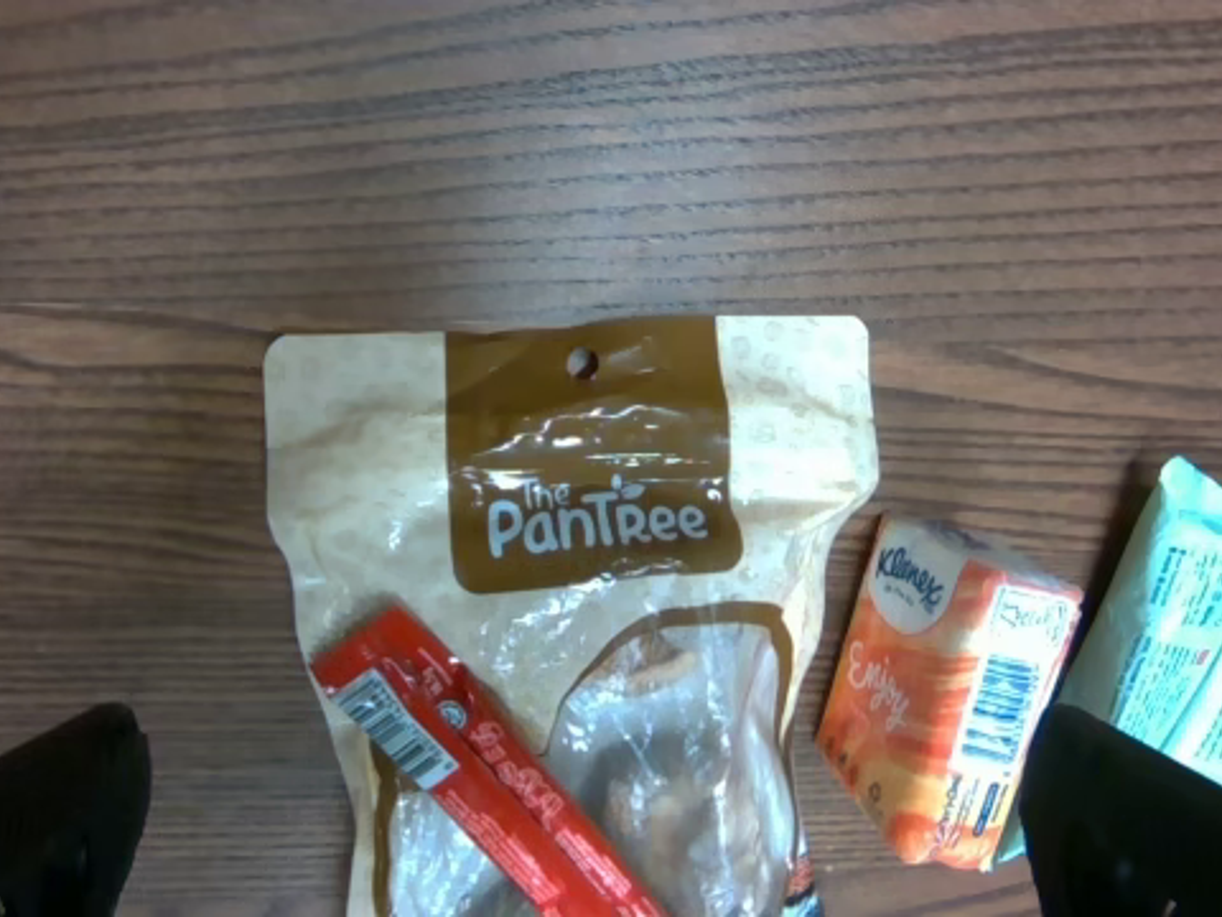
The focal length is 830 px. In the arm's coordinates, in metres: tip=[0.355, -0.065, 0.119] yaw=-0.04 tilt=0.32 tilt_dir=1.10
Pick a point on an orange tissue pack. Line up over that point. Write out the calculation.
Orange tissue pack: pixel (963, 615)
Going straight down, the gripper lands at: (509, 529)
Error right in the image ≈ 0.103 m
Error up in the image ≈ -0.018 m
Image right, in the arm's axes = (cos(yaw), sin(yaw)) = (cos(-0.04), sin(-0.04)) = (0.999, -0.040)
Image up, in the arm's axes = (-sin(yaw), cos(yaw)) = (0.040, 0.999)
Move = error right × image right + error up × image up = 0.103 × (0.999, -0.040) + (-0.018) × (0.040, 0.999) = (0.102, -0.022) m
Goal = tip + move = (0.355, -0.065) + (0.102, -0.022) = (0.457, -0.087) m
Length of the move = √(0.102² + (-0.022)²) = 0.104 m
Already lined up (within 0.02 m)? 0.104 ≥ 0.02, so no
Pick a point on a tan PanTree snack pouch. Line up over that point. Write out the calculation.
Tan PanTree snack pouch: pixel (579, 487)
Going straight down, the gripper lands at: (509, 529)
Error right in the image ≈ 0.017 m
Error up in the image ≈ 0.009 m
Image right, in the arm's axes = (cos(yaw), sin(yaw)) = (cos(-0.04), sin(-0.04)) = (0.999, -0.040)
Image up, in the arm's axes = (-sin(yaw), cos(yaw)) = (0.040, 0.999)
Move = error right × image right + error up × image up = 0.017 × (0.999, -0.040) + 0.009 × (0.040, 0.999) = (0.017, 0.008) m
Goal = tip + move = (0.355, -0.065) + (0.017, 0.008) = (0.372, -0.057) m
Length of the move = √(0.017² + 0.008²) = 0.019 m
Already lined up (within 0.02 m)? 0.019 < 0.02, so yes
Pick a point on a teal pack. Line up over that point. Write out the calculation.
Teal pack: pixel (1218, 666)
Going straight down, the gripper lands at: (509, 529)
Error right in the image ≈ 0.199 m
Error up in the image ≈ -0.045 m
Image right, in the arm's axes = (cos(yaw), sin(yaw)) = (cos(-0.04), sin(-0.04)) = (0.999, -0.040)
Image up, in the arm's axes = (-sin(yaw), cos(yaw)) = (0.040, 0.999)
Move = error right × image right + error up × image up = 0.199 × (0.999, -0.040) + (-0.045) × (0.040, 0.999) = (0.197, -0.053) m
Goal = tip + move = (0.355, -0.065) + (0.197, -0.053) = (0.552, -0.118) m
Length of the move = √(0.197² + (-0.053)²) = 0.204 m
Already lined up (within 0.02 m)? 0.204 ≥ 0.02, so no
